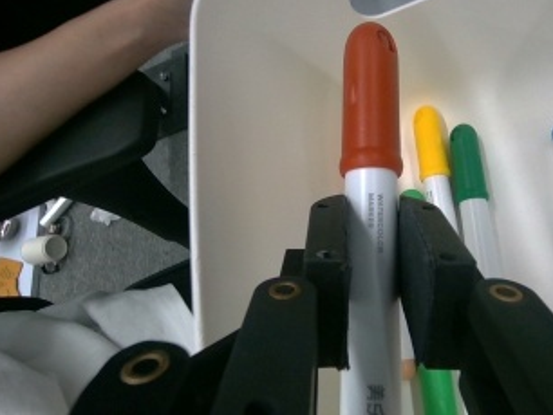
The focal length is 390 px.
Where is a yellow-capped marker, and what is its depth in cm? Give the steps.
Location: (429, 129)
Endpoints: (420, 171), (449, 167)
Size in pixels = √((449 - 420)² + (171 - 167)²) = 29 px
True size ≈ 1.6 cm
Distance = focal length · true size / size in pixels = 390 · 1.6 / 29 = 21.5 cm
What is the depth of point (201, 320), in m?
0.094
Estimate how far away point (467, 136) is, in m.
0.215
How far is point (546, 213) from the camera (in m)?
0.200
